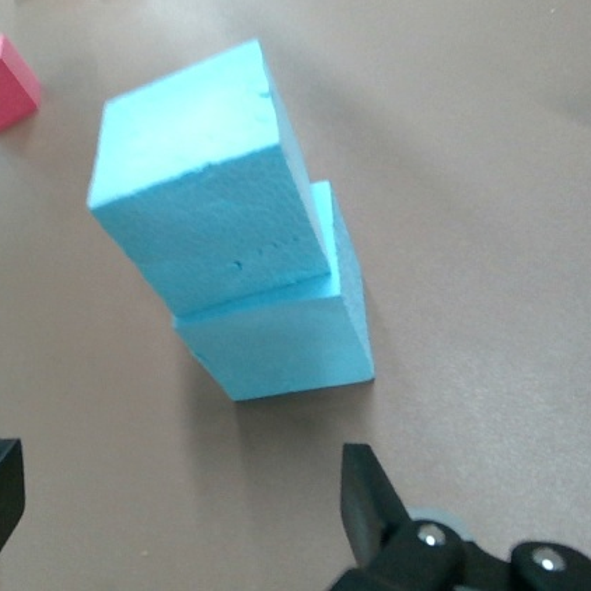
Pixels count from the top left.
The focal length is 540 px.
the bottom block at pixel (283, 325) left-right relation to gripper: right
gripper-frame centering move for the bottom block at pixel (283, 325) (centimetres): 3.3 to the right; 3.2 up
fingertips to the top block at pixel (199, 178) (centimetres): 8.3
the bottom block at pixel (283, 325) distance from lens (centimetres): 19.3
